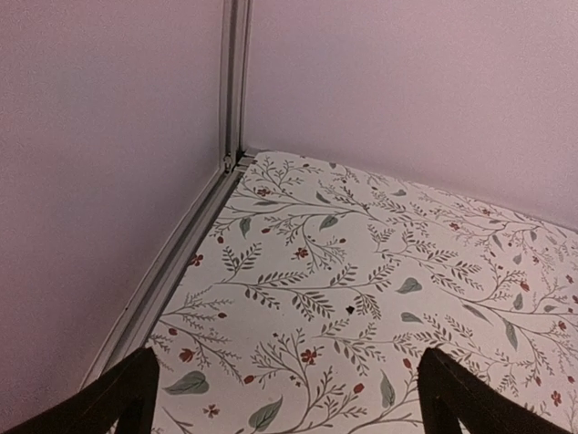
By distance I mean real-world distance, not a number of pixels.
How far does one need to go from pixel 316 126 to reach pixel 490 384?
39.9 centimetres

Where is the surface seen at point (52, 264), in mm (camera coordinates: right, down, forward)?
(-164, 34, 171)

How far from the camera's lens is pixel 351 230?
354 mm

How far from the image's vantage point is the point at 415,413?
0.197 meters

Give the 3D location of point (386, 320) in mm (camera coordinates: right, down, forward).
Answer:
(89, 95, 265)

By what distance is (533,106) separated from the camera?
34.7 cm

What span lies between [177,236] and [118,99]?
179mm

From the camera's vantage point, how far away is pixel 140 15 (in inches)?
7.71

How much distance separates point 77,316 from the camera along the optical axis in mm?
202

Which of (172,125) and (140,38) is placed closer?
(140,38)

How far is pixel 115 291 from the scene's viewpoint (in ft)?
0.831

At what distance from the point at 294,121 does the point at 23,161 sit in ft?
1.236

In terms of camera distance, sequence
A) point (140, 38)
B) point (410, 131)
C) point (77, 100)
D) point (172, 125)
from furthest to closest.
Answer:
1. point (410, 131)
2. point (172, 125)
3. point (140, 38)
4. point (77, 100)

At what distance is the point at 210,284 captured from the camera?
275 millimetres

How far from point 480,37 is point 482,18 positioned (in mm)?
28

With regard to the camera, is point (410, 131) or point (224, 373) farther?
point (410, 131)

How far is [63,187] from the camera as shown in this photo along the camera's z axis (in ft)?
0.564

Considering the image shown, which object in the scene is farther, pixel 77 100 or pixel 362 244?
pixel 362 244

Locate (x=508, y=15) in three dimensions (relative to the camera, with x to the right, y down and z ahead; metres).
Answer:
(0.295, -0.269, 0.283)

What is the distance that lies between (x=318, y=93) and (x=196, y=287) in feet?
1.017

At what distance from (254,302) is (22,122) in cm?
22.5

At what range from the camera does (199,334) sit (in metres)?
0.236

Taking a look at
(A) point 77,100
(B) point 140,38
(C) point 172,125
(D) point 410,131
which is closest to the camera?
(A) point 77,100
